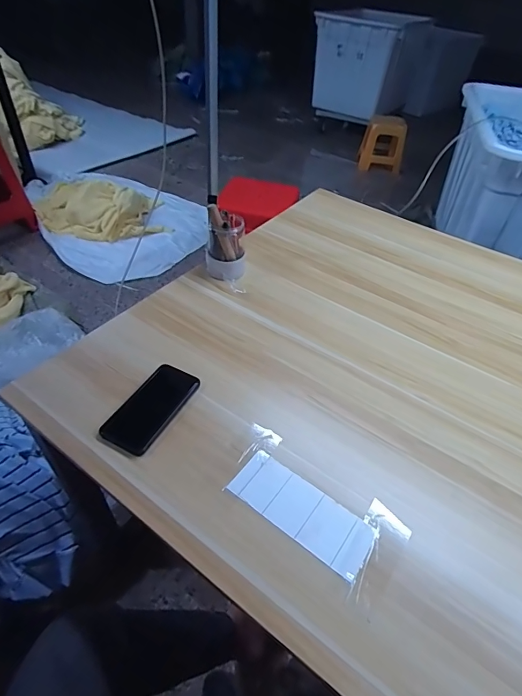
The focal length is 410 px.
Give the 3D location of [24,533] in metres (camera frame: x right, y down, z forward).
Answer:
(-0.533, 0.419, 0.929)

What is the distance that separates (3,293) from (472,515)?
1782 mm

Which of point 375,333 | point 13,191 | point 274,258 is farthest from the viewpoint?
point 13,191

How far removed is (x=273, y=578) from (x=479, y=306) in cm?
68.4

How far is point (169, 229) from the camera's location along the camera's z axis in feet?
7.408

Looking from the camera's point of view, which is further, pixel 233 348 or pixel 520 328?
pixel 520 328

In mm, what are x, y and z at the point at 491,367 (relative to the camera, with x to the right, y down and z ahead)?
(412, 34, 737)

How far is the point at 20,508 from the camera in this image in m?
0.938

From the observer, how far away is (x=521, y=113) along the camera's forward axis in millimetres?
1772

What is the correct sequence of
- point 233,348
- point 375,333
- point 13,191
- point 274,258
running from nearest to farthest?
point 233,348 < point 375,333 < point 274,258 < point 13,191

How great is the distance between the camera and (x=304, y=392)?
25.99 inches

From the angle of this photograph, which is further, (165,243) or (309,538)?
(165,243)

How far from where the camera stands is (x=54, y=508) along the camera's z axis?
0.970 m

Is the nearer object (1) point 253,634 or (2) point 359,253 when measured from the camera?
(1) point 253,634

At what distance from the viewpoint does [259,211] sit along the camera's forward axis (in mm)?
1643

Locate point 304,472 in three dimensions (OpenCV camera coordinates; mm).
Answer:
(61, 173, 573)

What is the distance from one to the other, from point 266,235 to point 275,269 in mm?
138

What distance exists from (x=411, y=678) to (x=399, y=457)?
0.255 m

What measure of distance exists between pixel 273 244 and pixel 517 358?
548mm

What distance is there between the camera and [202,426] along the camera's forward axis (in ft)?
2.008

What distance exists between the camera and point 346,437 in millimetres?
612

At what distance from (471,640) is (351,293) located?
0.608 m

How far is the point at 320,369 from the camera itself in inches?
27.29
